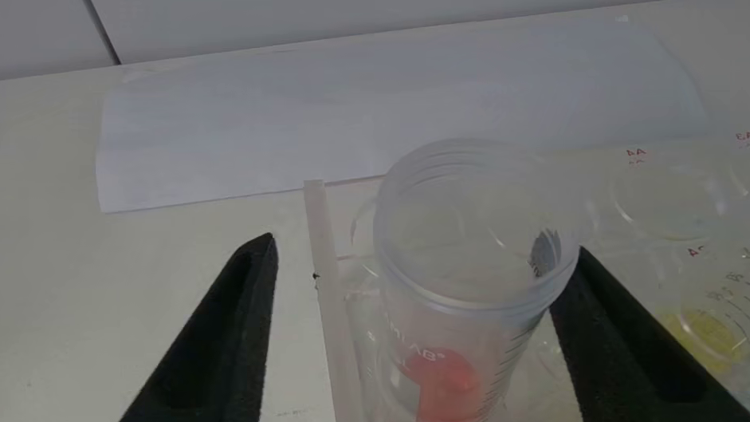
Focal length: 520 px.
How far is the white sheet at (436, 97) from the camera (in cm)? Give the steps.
Real size ~ 31.0 cm
Opposite edges: (100, 142), (680, 66)
Size in the image = sqrt((680 - 100)**2 + (142 - 66)**2) = 585 px
Depth = focal length * real size / size in the image = 520 * 31.0 / 585 = 27.6 cm
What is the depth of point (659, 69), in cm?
28.1
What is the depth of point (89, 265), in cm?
22.1
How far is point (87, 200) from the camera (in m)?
0.24
